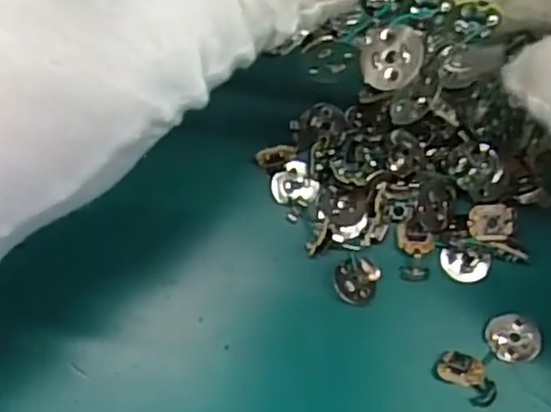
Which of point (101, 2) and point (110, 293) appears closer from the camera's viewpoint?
point (101, 2)

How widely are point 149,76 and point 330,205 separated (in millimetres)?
104

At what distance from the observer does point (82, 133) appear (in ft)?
0.45

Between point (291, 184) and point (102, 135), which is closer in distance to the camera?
point (102, 135)

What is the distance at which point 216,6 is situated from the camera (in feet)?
0.49

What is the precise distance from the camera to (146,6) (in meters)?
0.14

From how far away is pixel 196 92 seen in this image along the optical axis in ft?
0.48

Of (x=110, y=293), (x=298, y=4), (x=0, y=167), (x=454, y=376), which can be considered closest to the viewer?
(x=0, y=167)

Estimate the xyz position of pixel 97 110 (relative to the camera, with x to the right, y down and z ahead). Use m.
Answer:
(-0.034, -0.019, 0.136)

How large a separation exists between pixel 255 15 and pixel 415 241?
0.344 feet

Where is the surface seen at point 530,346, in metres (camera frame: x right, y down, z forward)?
(0.080, 0.044, 0.225)

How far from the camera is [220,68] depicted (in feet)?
0.49

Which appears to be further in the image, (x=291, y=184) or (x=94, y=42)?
(x=291, y=184)

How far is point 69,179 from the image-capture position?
0.14 meters

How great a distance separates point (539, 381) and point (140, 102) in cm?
15.9

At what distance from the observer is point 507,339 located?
8.94 inches

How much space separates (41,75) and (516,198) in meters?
0.16

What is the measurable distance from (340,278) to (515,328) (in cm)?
5.7

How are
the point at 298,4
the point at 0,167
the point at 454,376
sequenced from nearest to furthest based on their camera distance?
the point at 0,167 < the point at 298,4 < the point at 454,376

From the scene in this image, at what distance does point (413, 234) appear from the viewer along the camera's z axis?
232mm

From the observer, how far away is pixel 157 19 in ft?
0.47

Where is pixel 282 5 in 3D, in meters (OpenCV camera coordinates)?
(0.001, -0.044, 0.155)
